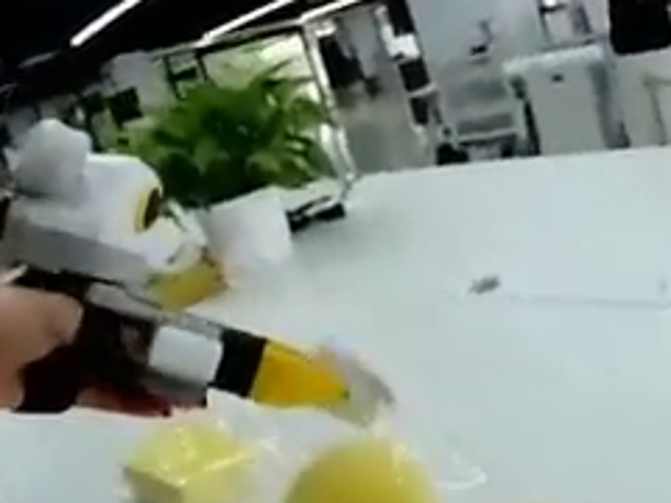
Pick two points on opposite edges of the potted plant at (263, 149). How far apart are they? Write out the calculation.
Real size ≈ 27.0 cm
Endpoints: (191, 207), (320, 104)
Size in pixels = sqrt((320 - 191)^2 + (207 - 104)^2) = 165 px
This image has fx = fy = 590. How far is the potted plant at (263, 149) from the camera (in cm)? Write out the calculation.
Depth = focal length * real size / size in pixels = 590 * 27.0 / 165 = 96.5 cm
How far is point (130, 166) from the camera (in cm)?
29.3
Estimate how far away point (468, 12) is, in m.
4.909
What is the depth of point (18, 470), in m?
0.577
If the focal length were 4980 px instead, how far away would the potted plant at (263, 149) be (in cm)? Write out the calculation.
Depth = focal length * real size / size in pixels = 4980 * 27.0 / 165 = 814.9 cm
